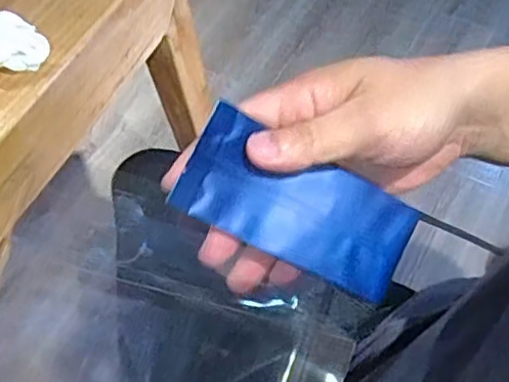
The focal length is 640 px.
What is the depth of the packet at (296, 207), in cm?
31.8
